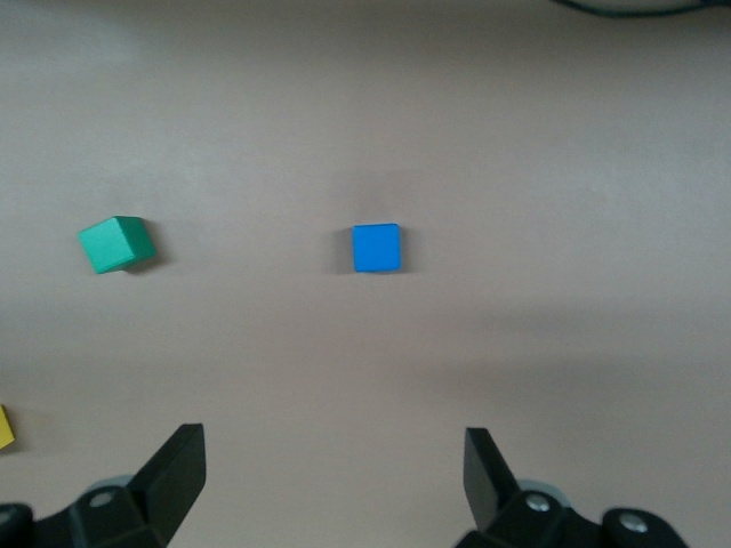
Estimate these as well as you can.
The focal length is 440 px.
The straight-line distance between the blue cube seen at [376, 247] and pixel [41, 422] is 47.0cm.
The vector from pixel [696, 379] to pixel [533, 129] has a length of 36.0cm.
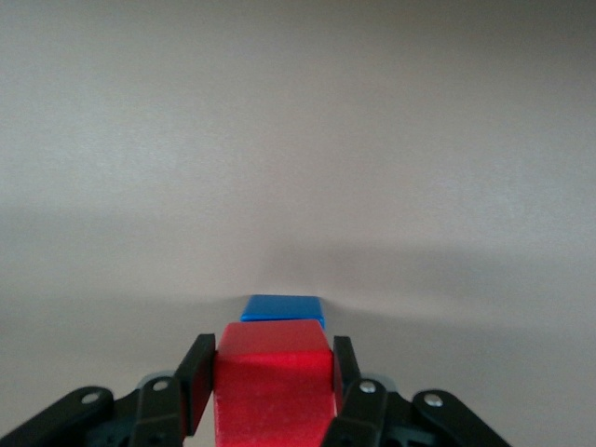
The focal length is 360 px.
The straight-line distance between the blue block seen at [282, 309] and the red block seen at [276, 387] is 7.5cm.
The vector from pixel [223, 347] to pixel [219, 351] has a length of 0.4cm.
